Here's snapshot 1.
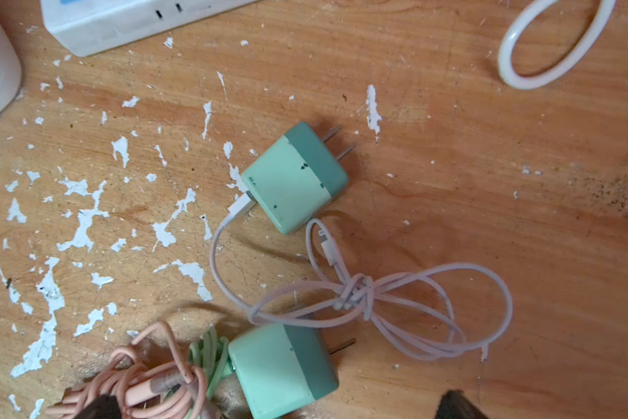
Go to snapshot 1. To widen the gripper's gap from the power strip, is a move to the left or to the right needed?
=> Right.
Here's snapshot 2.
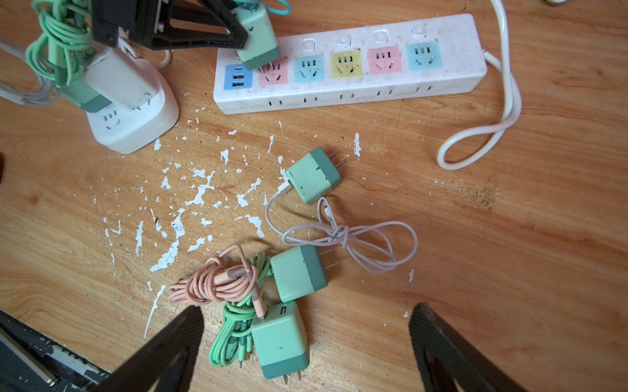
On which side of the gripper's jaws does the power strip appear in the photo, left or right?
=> Right.
